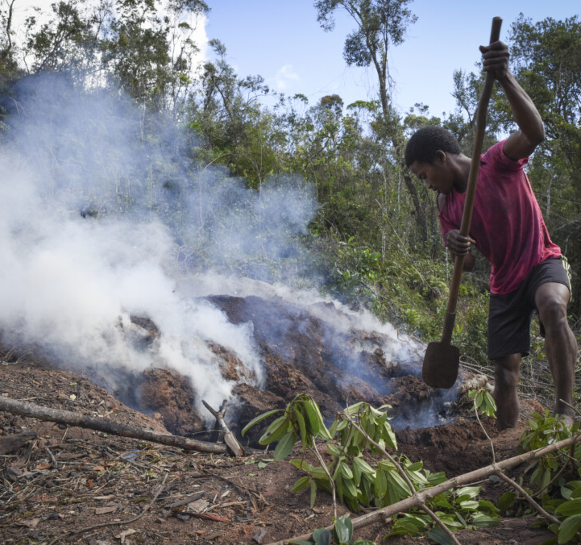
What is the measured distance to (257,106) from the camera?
43.4 feet

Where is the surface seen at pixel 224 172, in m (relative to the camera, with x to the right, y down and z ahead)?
(-1.40, -2.12, 9.76)

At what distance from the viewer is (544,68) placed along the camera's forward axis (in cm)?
1122

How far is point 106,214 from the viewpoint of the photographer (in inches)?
284

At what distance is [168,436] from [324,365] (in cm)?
249

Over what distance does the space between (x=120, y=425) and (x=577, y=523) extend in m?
1.98

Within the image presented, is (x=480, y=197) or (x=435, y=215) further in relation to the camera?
(x=435, y=215)

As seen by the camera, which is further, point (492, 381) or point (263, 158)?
point (263, 158)

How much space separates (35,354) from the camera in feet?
11.5

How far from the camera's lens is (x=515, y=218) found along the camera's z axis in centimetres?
235

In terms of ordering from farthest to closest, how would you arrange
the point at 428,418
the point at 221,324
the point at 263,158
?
the point at 263,158 → the point at 221,324 → the point at 428,418

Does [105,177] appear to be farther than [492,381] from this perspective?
Yes

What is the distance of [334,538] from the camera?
1.33m

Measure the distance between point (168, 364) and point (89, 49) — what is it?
11409 millimetres

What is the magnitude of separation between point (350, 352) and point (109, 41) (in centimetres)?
1179

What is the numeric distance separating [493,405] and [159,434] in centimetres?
171

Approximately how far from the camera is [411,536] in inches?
59.1

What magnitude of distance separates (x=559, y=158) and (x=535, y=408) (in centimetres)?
919

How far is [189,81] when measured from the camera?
13.2 m

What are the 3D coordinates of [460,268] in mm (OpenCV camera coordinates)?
(861, -18, 2336)

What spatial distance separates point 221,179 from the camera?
922 centimetres

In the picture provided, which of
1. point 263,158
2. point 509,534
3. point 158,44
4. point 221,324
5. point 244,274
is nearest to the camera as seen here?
point 509,534

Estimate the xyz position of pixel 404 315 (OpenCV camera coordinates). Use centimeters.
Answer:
(150, 57, 608)
